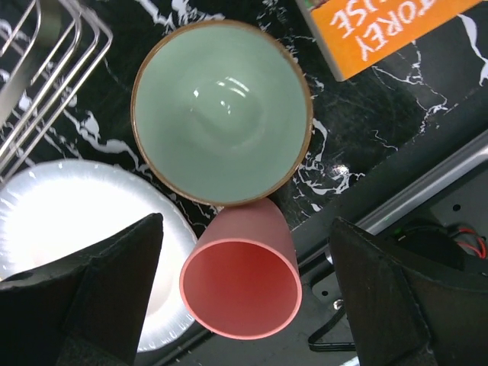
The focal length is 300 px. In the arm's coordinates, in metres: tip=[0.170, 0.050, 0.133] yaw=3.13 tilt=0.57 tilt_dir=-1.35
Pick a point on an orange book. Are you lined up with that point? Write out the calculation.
Orange book: pixel (356, 32)
Where the gripper would land: (258, 184)
Error right in the picture ≈ 0.064 m
Error up in the picture ≈ 0.101 m
Picture right, in the arm's axes = (cos(yaw), sin(yaw)) = (cos(3.13), sin(3.13)) = (-1.000, 0.012)
Picture up, in the arm's axes = (-sin(yaw), cos(yaw)) = (-0.012, -1.000)
Move = error right · picture right + error up · picture up = 0.064 · (-1.000, 0.012) + 0.101 · (-0.012, -1.000) = (-0.065, -0.100) m
Target = tip + move = (0.170, 0.050) + (-0.065, -0.100) = (0.105, -0.050) m
Length of the move = √((-0.065)² + (-0.100)²) = 0.119 m
Lined up (within 0.02 m)? 0.119 ≥ 0.02, so no
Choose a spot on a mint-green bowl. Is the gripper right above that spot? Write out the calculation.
Mint-green bowl: pixel (221, 103)
Where the gripper would land: (258, 184)
Error right in the picture ≈ -0.032 m
Error up in the picture ≈ 0.055 m
Picture right, in the arm's axes = (cos(yaw), sin(yaw)) = (cos(3.13), sin(3.13)) = (-1.000, 0.012)
Picture up, in the arm's axes = (-sin(yaw), cos(yaw)) = (-0.012, -1.000)
Move = error right · picture right + error up · picture up = -0.032 · (-1.000, 0.012) + 0.055 · (-0.012, -1.000) = (0.031, -0.055) m
Target = tip + move = (0.170, 0.050) + (0.031, -0.055) = (0.201, -0.005) m
Length of the move = √(0.031² + (-0.055)²) = 0.063 m
Lined up (within 0.02 m)? 0.063 ≥ 0.02, so no
